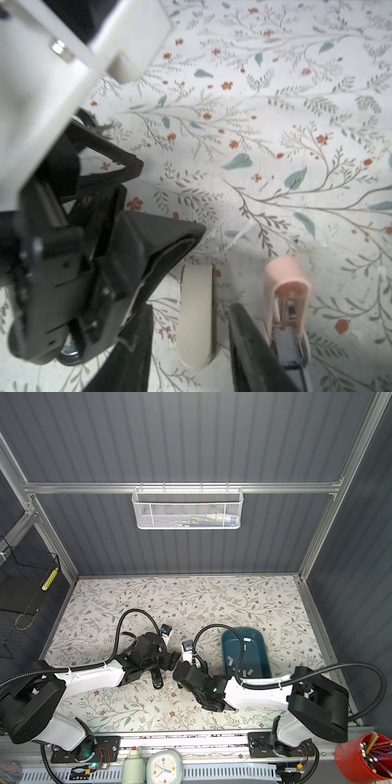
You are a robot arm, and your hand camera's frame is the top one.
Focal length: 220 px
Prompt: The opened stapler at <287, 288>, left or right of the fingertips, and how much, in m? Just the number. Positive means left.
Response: -0.054

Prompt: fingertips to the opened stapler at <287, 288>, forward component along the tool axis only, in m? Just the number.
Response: 0.023

